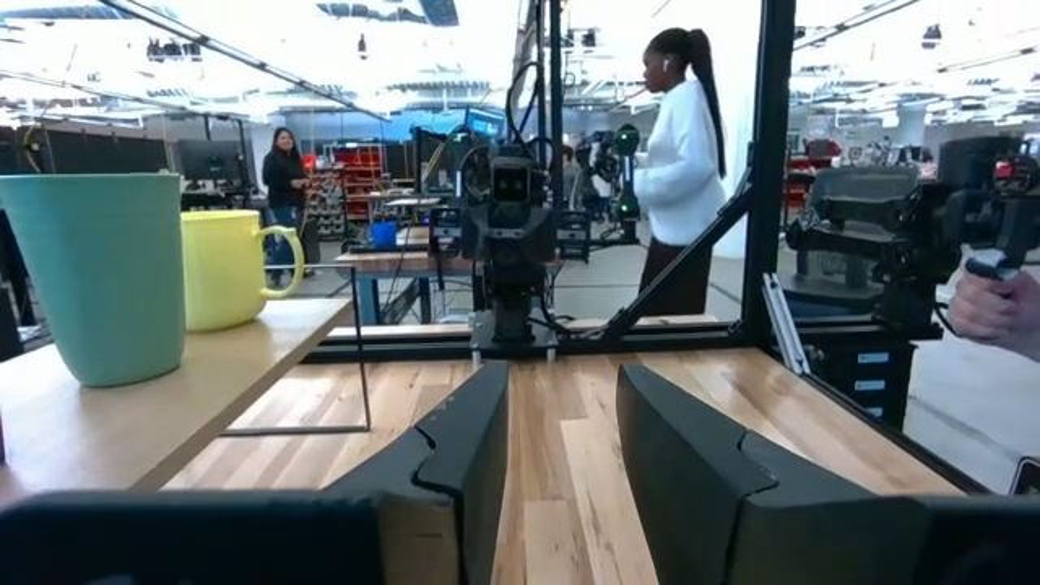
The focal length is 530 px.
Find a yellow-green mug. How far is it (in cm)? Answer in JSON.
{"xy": [229, 293], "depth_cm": 41.4}
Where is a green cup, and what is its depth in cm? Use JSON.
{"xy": [95, 221], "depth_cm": 27.7}
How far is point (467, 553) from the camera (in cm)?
6.2
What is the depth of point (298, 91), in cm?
505.8
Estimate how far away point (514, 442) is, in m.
0.528
